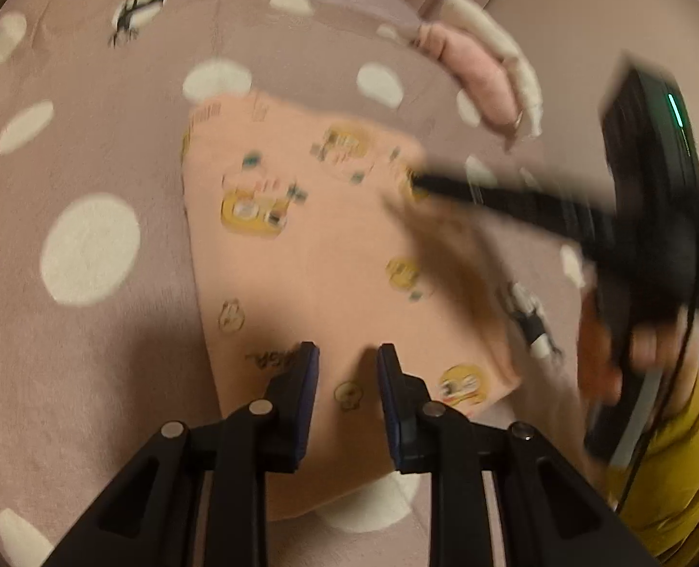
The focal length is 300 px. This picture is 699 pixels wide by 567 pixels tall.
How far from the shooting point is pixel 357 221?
0.164 m

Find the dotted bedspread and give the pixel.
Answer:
(84, 349)

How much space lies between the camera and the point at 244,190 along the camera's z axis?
0.139 m

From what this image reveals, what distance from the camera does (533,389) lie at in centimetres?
18.2

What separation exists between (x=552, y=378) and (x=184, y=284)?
0.884ft

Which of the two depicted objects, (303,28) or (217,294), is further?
(303,28)

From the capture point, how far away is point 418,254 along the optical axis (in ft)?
0.566

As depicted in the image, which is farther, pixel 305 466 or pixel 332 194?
pixel 332 194

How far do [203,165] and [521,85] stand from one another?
47.0cm

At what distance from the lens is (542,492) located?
1.68 inches

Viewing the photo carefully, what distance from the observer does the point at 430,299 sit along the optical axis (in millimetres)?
163

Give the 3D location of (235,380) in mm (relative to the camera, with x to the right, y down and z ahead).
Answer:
(-45, 39, 107)

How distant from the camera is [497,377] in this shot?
6.28 inches

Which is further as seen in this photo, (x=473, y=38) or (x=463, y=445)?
(x=473, y=38)

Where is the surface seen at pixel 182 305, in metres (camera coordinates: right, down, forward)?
(-0.074, 0.010, 0.116)

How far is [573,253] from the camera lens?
13.53 inches

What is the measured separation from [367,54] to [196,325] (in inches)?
14.47

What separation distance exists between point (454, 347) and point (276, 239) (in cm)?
11.1
